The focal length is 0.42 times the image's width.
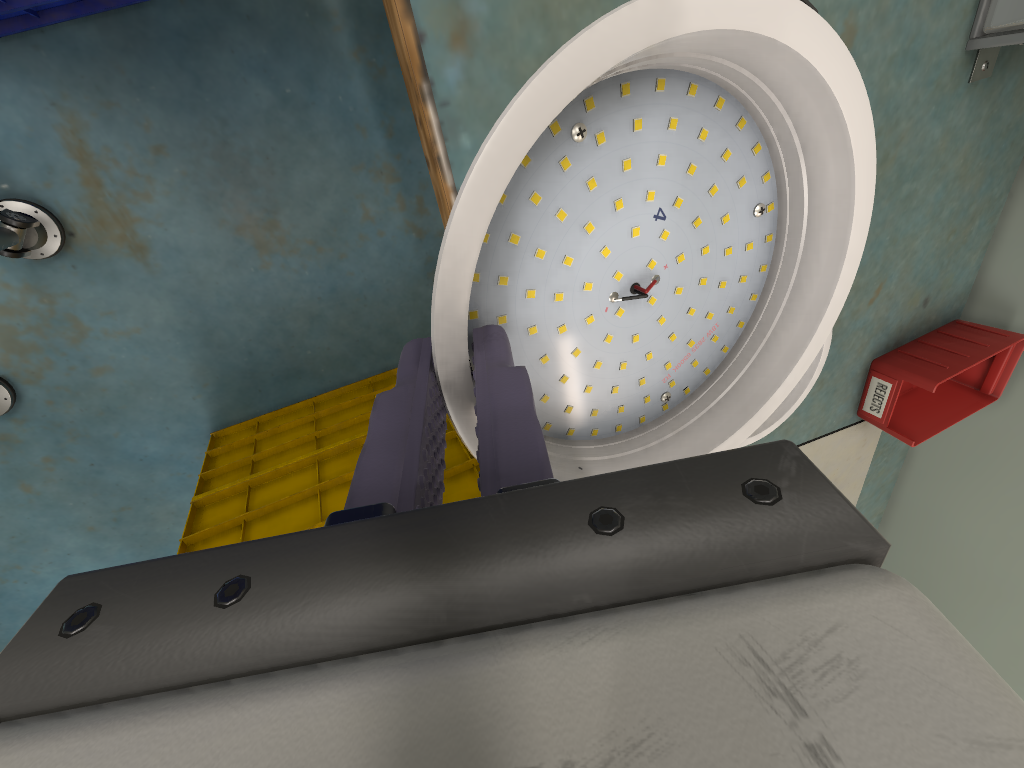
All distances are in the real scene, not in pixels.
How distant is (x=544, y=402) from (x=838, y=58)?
0.139 metres

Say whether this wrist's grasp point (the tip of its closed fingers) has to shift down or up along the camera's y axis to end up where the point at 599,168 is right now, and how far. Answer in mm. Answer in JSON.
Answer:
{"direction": "up", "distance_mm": 61}

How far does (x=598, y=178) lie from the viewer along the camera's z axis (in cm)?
14.7

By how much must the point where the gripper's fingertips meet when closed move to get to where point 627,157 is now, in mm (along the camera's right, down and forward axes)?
(55, -65, -4)

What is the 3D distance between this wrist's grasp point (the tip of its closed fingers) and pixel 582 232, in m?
0.060

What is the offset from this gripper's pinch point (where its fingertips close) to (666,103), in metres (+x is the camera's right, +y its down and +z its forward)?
(0.067, -0.081, -0.008)

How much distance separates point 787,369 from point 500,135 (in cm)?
15.7

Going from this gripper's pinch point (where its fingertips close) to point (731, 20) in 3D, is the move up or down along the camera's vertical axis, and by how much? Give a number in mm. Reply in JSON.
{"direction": "up", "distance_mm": 82}

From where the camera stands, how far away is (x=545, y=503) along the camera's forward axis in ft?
0.208

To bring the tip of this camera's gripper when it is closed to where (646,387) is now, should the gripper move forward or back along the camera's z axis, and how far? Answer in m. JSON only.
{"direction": "forward", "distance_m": 0.049}

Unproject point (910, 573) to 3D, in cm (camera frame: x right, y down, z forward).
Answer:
(75.9, 36.1, 85.8)

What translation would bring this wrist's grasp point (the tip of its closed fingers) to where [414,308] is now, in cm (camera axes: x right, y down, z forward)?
(-21.9, -17.4, 93.9)

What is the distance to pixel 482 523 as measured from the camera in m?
0.062

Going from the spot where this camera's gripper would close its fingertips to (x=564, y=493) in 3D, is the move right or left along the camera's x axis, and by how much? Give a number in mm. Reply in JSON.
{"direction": "right", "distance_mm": 25}

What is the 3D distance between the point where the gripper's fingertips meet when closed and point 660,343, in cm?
9.0

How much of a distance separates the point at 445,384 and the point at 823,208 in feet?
0.510

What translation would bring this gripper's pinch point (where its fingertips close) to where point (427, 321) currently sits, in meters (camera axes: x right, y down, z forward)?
(-0.192, -0.146, 0.967)

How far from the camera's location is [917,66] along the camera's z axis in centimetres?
39.0

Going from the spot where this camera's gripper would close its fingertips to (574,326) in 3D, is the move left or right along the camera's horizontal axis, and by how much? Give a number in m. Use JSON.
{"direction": "right", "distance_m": 0.041}

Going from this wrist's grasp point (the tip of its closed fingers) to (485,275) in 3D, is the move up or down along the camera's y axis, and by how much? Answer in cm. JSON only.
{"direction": "up", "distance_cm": 2.7}
